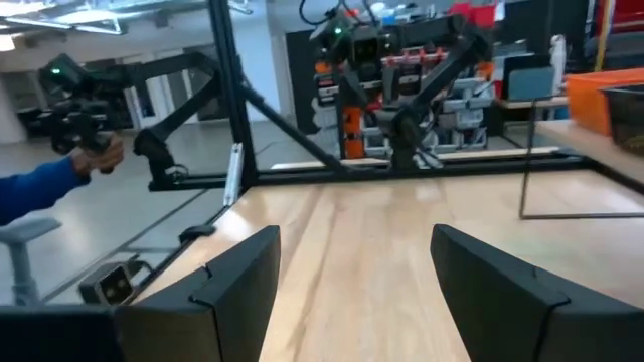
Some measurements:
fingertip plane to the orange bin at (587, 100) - 27.4 cm.
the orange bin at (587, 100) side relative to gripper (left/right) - Right.
